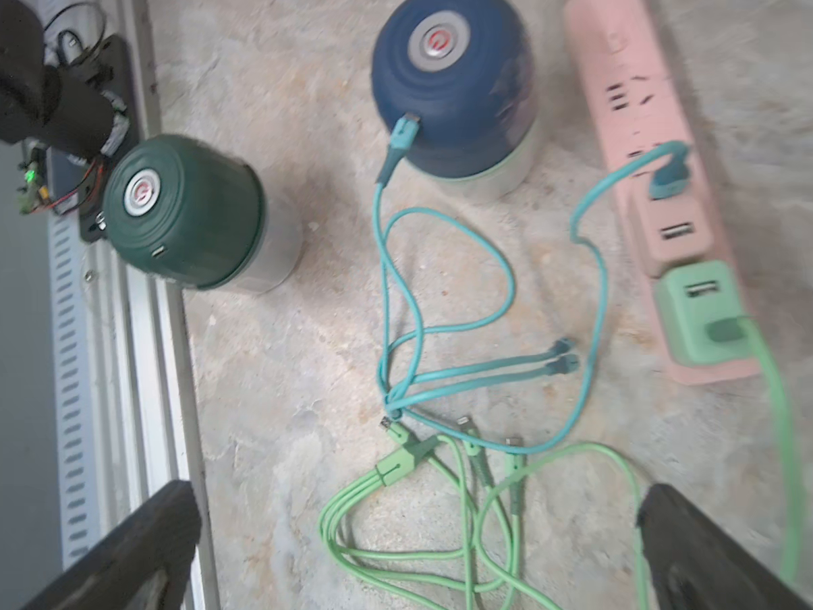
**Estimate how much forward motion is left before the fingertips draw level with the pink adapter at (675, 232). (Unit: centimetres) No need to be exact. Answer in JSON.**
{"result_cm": 13}

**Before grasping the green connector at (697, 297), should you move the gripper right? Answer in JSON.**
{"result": true}

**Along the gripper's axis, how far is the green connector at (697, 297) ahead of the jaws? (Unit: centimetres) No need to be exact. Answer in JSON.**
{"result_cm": 11}

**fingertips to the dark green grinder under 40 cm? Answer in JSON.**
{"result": true}

